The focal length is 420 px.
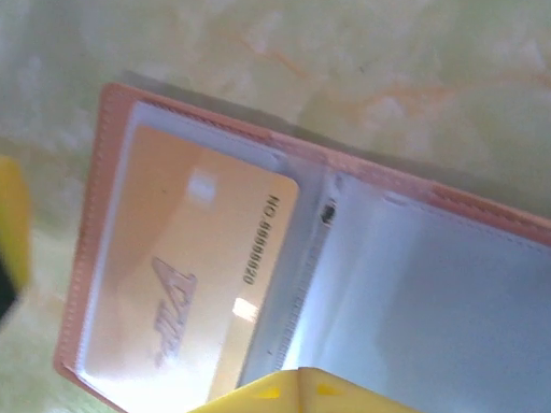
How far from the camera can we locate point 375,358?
10.6 centimetres

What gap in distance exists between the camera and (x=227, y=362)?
4.84 inches

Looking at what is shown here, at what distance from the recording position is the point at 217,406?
7.3 centimetres

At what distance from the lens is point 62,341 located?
157mm

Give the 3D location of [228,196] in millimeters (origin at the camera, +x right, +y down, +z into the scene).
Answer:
(-13, -3, 118)

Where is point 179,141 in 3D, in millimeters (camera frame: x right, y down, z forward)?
(-29, -19, 127)

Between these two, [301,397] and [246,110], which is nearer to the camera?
[301,397]

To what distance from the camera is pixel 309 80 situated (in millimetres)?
113

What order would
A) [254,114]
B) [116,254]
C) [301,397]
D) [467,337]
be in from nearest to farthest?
[301,397] < [467,337] < [254,114] < [116,254]

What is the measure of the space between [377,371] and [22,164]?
14.5cm

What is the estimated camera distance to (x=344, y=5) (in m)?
0.108

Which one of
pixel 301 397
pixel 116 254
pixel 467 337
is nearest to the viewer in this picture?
pixel 301 397

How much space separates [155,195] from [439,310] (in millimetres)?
88

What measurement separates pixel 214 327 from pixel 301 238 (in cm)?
4.0

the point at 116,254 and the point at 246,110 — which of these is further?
the point at 116,254

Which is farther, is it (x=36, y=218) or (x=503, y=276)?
(x=36, y=218)

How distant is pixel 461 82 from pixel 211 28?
7.1 cm

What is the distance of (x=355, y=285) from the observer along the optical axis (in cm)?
10.6

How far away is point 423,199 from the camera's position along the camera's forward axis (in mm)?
100

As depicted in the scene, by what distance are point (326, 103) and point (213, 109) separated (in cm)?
3.4

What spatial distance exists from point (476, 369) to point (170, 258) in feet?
0.293

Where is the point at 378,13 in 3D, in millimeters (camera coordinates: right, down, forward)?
(25, -48, 104)

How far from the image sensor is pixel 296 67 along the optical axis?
0.374ft
